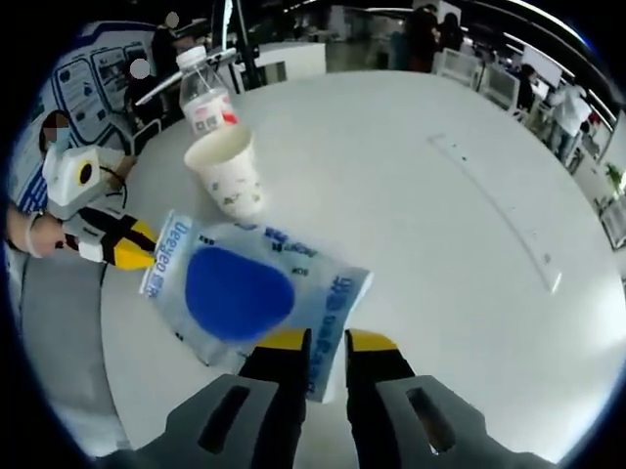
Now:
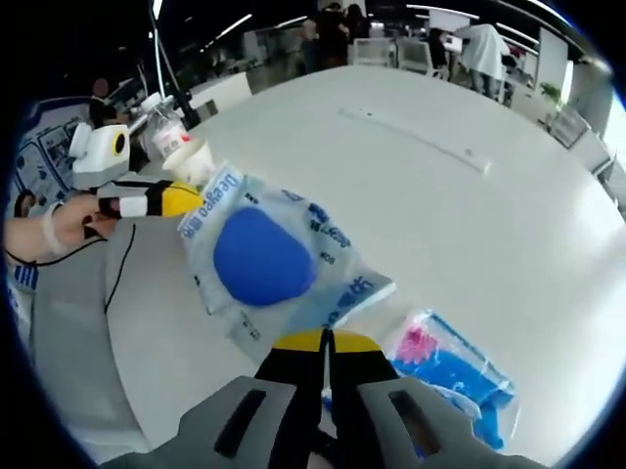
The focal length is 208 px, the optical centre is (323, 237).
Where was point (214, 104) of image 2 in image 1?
[284, 67]
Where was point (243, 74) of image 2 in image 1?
[321, 45]
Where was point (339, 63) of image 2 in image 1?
[424, 67]
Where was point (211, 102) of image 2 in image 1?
[282, 63]
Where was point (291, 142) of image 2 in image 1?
[365, 163]
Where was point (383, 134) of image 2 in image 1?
[473, 199]
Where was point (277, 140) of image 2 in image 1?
[347, 151]
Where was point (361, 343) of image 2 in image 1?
on the gripper
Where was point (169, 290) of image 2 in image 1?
[168, 313]
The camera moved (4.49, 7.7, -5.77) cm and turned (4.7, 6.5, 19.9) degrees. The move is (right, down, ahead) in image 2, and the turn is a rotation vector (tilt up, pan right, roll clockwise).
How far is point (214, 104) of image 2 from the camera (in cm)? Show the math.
In image 1: (284, 67)
Lens distortion: too large to triangulate
Depth by eye ≈ 144.8 cm
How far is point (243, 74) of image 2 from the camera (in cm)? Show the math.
In image 1: (321, 45)
Lens distortion: too large to triangulate
Depth by eye ≈ 139.9 cm
